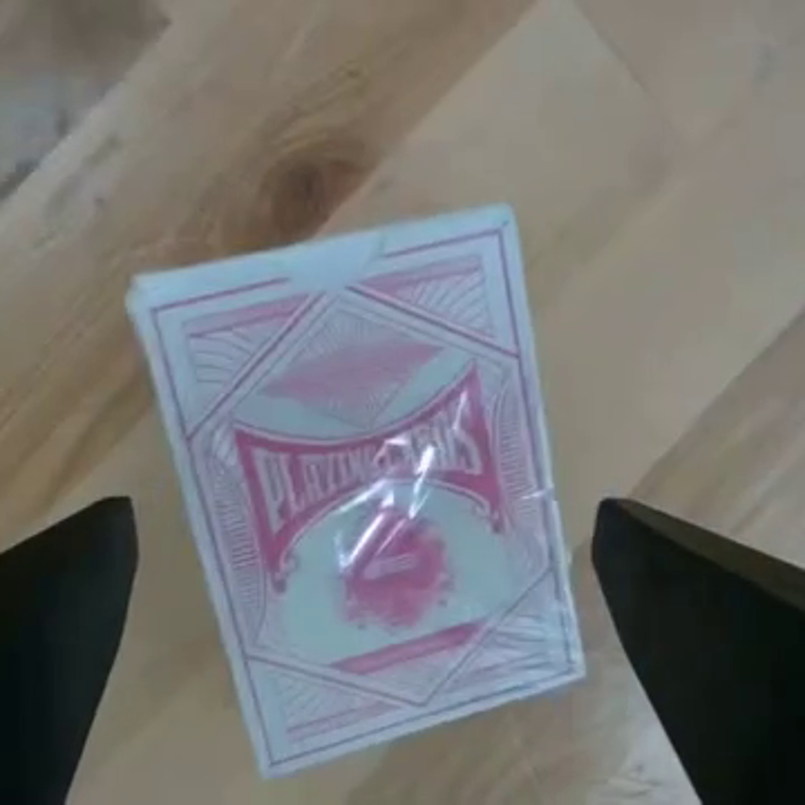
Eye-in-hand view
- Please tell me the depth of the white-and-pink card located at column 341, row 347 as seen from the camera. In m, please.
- About 0.120 m.
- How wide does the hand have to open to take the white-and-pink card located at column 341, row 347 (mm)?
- About 64 mm across.
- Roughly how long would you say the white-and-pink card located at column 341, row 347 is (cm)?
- Maybe 9.2 cm.
